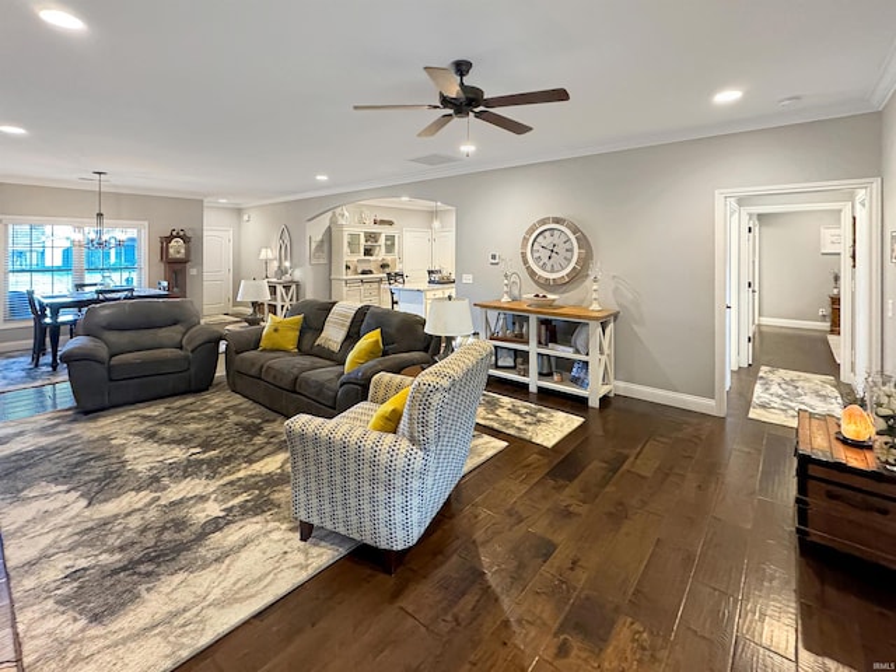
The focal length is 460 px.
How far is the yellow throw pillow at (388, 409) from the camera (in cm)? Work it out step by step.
Endpoints: (407, 386), (392, 434)
True size ≈ 25.0 cm
Size in pixels = √((407 − 392)² + (434 − 386)²) = 50 px
Depth = focal length × true size ÷ size in pixels = 460 × 25.0 ÷ 50 = 230.0 cm
